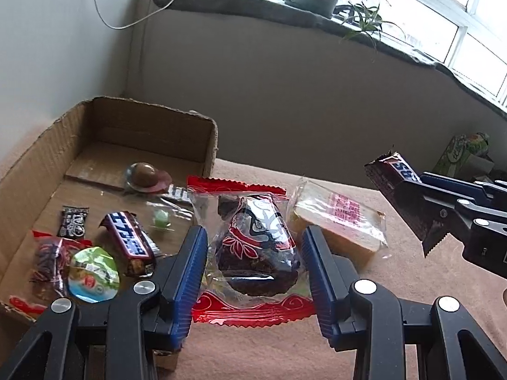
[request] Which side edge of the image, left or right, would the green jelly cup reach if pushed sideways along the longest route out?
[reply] right
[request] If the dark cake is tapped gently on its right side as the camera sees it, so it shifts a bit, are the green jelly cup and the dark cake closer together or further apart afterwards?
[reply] closer together
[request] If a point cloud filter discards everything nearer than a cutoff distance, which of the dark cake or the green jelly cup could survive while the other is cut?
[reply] the green jelly cup
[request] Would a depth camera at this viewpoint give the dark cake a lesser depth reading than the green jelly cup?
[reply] yes
